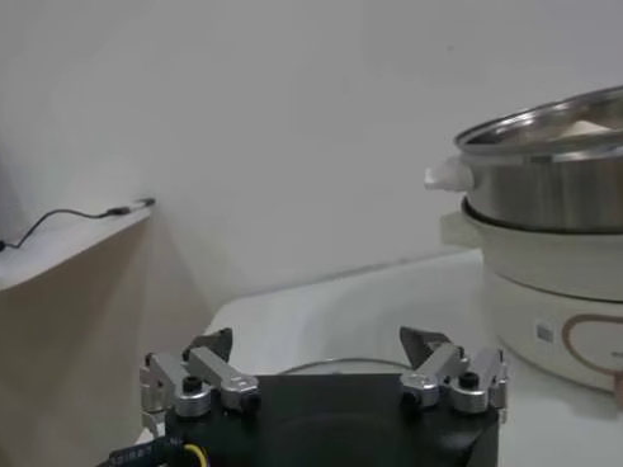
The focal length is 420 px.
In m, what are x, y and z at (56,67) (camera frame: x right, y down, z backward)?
(-0.446, -0.289, -0.711)

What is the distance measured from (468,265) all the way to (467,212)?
27.6cm

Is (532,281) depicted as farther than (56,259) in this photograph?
No

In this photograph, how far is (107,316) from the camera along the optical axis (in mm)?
836

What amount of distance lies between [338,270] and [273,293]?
0.126 meters

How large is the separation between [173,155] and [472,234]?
1.749 feet

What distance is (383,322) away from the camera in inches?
22.41

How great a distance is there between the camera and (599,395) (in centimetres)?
35.4

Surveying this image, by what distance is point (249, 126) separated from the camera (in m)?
0.709

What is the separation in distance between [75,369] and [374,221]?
71.5 cm

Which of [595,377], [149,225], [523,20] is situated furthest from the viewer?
[149,225]

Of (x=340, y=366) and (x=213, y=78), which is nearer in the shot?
(x=340, y=366)

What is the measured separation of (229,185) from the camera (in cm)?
74.1

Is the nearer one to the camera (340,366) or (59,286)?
(340,366)

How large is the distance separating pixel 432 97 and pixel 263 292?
44.8 centimetres

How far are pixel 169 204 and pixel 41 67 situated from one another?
32.3 centimetres

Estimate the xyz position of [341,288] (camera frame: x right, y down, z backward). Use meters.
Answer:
(0.051, 0.094, -0.717)

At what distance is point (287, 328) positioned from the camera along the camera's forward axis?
24.71 inches

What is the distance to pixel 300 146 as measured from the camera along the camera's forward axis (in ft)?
2.332

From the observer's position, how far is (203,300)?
2.651 ft

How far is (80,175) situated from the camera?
0.759m

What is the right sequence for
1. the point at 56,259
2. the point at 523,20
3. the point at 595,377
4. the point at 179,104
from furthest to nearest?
the point at 179,104 > the point at 523,20 > the point at 56,259 > the point at 595,377

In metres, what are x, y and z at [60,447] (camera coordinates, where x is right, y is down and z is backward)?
(-0.594, 0.504, -0.945)
